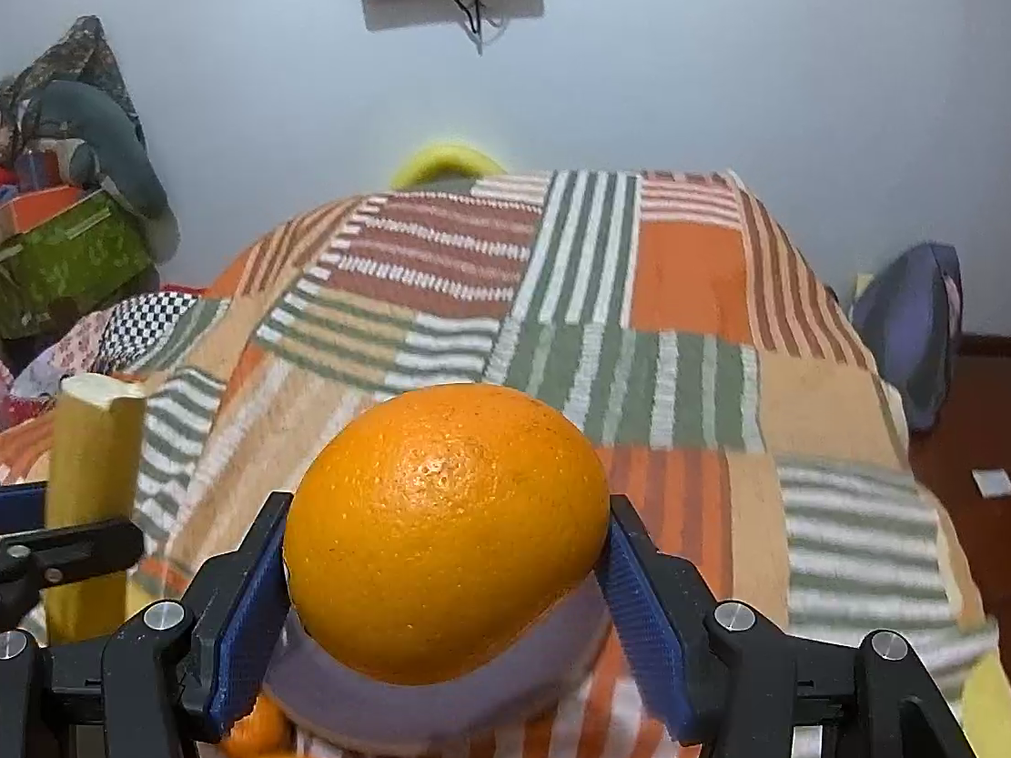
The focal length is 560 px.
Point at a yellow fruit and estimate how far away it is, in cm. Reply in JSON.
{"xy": [452, 510], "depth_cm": 8.8}
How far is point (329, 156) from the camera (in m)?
1.344
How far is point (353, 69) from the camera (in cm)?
120.1
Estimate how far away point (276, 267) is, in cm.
57.9
